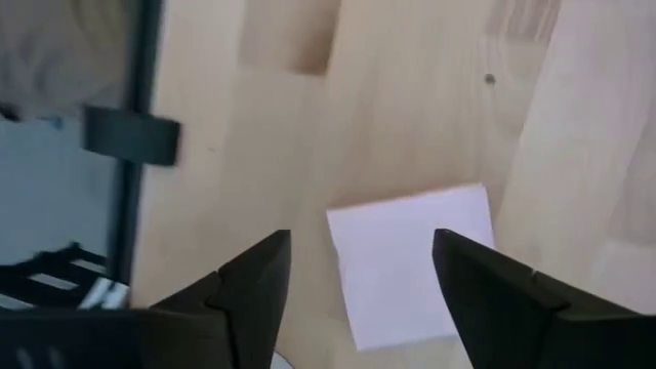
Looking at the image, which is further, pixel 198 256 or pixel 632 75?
pixel 198 256

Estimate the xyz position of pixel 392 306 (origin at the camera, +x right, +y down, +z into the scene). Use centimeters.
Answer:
(3.3, 6.4, 17.6)

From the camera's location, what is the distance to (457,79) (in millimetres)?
155

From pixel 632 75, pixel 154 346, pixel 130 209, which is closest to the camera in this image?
pixel 154 346

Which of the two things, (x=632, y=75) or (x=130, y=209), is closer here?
(x=632, y=75)

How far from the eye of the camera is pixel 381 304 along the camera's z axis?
0.18 meters

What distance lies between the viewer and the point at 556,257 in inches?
6.18

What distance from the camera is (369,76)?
16.2 centimetres

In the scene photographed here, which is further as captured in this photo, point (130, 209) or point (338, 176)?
point (130, 209)

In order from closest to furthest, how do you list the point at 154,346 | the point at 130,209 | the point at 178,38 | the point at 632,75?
the point at 154,346 < the point at 632,75 < the point at 178,38 < the point at 130,209

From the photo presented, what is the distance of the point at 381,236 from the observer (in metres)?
0.17

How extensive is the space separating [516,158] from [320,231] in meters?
0.10

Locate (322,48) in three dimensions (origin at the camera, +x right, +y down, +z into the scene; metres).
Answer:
(-0.004, -0.069, 0.165)

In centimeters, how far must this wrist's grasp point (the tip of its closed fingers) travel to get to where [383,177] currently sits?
6.5

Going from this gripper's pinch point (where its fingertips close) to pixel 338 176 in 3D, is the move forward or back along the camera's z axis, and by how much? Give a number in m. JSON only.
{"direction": "forward", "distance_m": 0.063}

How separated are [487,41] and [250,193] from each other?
140 millimetres

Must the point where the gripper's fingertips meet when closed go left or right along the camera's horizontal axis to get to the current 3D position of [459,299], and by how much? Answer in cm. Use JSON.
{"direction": "right", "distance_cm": 2.3}

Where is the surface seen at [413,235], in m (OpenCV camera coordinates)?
(0.042, 0.025, 0.167)

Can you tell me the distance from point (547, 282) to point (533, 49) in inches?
4.86

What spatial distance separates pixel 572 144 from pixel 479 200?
0.05 meters

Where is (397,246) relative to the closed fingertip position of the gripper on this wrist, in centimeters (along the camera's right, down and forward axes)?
(2.4, 1.3, 6.1)

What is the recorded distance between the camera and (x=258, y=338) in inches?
2.86

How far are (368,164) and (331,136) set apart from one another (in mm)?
24

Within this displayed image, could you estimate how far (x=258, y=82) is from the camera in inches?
6.83

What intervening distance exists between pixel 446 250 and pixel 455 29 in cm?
11.2

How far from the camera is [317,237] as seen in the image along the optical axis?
0.18 m

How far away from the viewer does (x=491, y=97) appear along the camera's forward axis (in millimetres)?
153
